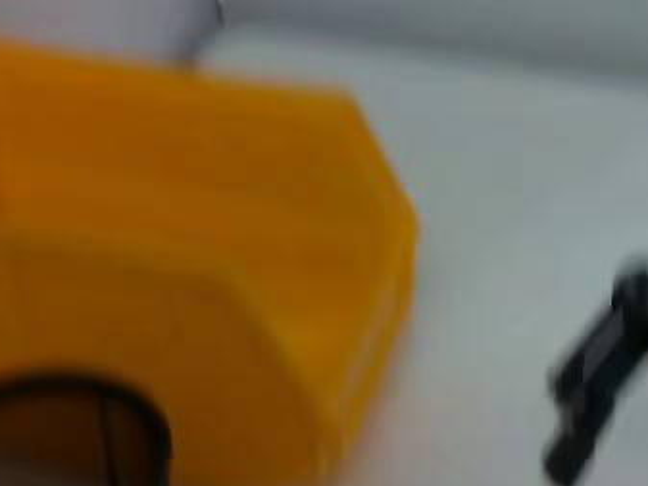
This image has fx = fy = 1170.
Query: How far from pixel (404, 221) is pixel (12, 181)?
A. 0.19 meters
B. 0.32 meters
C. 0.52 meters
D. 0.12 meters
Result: A
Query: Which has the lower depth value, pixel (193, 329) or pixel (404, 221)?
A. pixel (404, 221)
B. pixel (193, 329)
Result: B
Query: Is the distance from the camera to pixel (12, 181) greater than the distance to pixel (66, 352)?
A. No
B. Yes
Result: B
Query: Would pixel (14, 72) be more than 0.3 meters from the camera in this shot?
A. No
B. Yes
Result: B
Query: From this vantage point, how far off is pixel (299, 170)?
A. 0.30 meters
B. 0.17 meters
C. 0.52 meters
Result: C
